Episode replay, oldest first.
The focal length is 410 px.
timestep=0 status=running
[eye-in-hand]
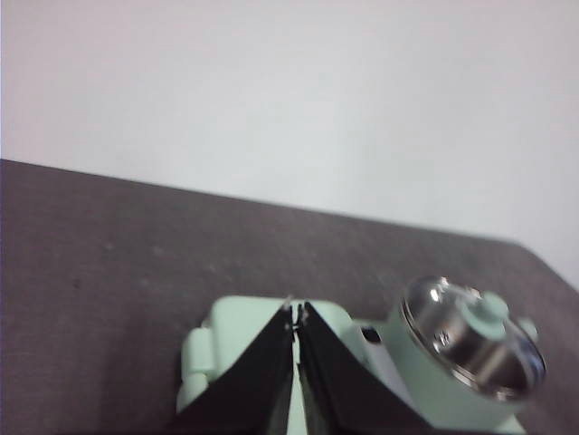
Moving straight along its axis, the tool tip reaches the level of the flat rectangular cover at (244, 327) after 24.0cm.
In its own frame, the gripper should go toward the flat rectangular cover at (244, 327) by 5.2cm left and 17.4cm down.
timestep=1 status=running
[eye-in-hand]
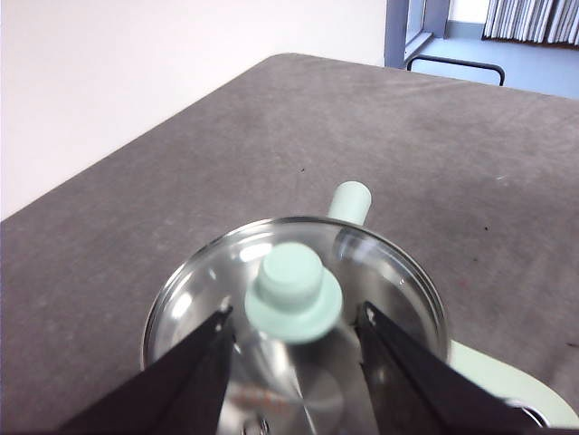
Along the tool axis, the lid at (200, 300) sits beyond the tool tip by 11.3cm.
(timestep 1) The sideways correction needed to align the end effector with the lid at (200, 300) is 6.0cm left.
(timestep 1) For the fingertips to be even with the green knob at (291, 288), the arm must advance 5.9cm.
